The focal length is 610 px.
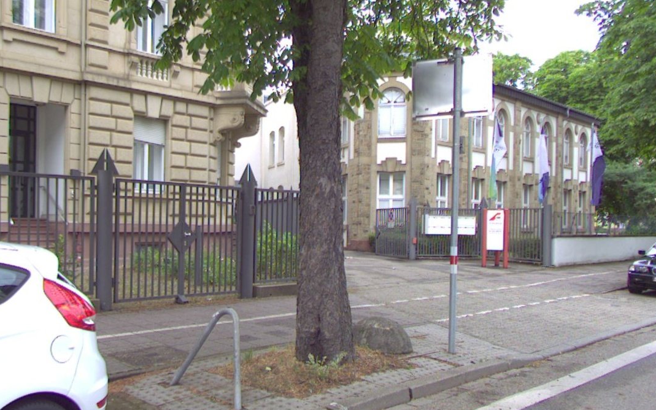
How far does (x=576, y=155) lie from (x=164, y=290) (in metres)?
33.9

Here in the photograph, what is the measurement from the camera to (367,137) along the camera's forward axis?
26983 millimetres

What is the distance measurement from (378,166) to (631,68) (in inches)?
385

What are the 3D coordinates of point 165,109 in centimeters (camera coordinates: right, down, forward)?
(-444, -253, 1634)

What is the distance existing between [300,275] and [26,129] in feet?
40.3

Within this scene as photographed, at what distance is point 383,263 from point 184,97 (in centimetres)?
793

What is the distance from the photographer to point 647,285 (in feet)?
51.5

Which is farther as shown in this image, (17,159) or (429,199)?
(429,199)

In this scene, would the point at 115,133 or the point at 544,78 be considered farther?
the point at 544,78

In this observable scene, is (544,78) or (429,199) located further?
(544,78)

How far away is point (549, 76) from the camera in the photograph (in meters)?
50.8

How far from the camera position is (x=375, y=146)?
27.0 m

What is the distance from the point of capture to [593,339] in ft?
30.2

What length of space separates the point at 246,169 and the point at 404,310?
3652 millimetres

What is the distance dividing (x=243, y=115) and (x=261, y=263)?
900cm

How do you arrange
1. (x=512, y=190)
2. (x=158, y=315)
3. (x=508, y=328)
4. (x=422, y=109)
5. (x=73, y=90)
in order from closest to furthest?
(x=422, y=109)
(x=158, y=315)
(x=508, y=328)
(x=73, y=90)
(x=512, y=190)

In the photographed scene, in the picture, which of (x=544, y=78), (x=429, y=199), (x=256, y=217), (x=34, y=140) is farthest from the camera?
(x=544, y=78)

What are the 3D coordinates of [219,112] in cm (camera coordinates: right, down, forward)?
(-321, -265, 1779)

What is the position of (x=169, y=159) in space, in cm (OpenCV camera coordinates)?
(-440, -123, 1651)

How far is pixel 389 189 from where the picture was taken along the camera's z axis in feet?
89.7

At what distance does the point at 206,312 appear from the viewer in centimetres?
908

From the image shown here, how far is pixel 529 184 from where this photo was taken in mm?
35520

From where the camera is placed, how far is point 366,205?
2689cm
